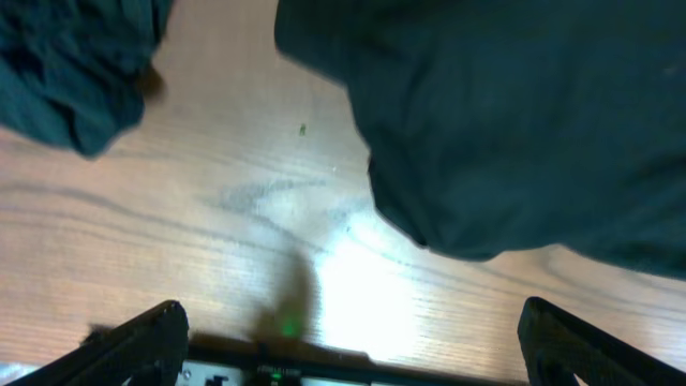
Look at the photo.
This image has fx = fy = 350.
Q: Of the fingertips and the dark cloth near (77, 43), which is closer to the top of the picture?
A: The dark cloth near (77, 43).
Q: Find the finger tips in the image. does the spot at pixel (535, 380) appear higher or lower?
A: Lower.
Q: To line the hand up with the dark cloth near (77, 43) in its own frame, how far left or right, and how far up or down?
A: Left: 0.184 meters, then up: 0.061 meters.
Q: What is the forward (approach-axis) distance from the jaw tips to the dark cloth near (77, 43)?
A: 0.186 meters.
